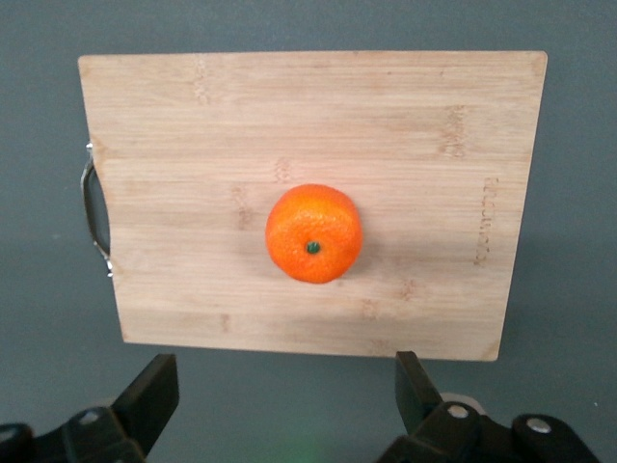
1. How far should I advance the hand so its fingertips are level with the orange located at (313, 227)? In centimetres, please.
approximately 7.7 centimeters
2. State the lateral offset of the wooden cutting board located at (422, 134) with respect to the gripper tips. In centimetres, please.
right: 8.9 centimeters
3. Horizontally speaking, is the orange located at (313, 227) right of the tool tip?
yes
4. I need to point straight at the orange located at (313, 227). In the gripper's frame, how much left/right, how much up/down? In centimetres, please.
right: 1.2 centimeters and up: 6.1 centimeters
